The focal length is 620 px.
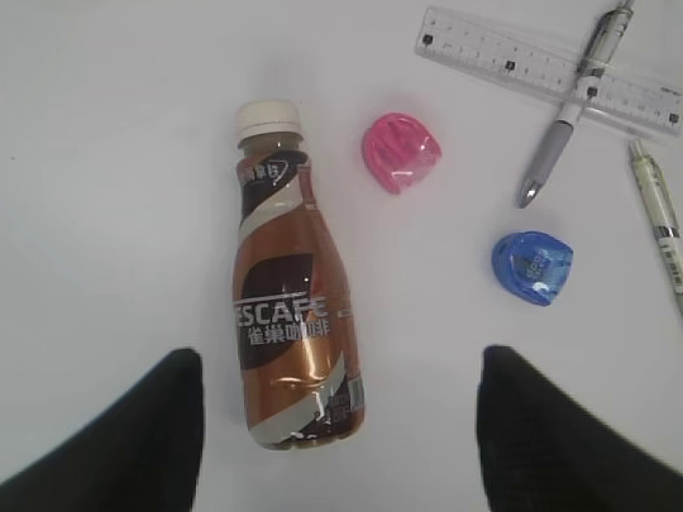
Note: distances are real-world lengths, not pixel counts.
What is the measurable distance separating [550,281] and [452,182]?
0.252ft

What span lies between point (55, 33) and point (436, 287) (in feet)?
0.808

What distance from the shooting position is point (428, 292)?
35.2 cm

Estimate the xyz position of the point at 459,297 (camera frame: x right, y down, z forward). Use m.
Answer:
(0.067, 0.024, 0.355)

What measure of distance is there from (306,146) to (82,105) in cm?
11.9

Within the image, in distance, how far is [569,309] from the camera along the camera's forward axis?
1.203 ft

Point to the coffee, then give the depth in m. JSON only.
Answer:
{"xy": [294, 326], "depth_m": 0.281}

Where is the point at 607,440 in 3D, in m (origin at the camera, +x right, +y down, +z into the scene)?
(0.036, 0.025, 0.087)

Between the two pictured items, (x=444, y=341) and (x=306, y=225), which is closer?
(x=306, y=225)

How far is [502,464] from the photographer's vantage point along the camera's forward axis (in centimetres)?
10.7

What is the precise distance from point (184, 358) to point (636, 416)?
1.100ft

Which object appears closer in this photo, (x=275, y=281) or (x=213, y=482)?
(x=275, y=281)

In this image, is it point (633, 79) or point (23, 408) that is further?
point (633, 79)

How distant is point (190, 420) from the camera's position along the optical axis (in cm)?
10.9

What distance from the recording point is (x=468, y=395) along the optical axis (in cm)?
35.4

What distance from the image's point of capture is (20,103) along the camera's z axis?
0.317 m

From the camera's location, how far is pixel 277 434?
0.283 metres

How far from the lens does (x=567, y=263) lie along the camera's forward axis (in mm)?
348
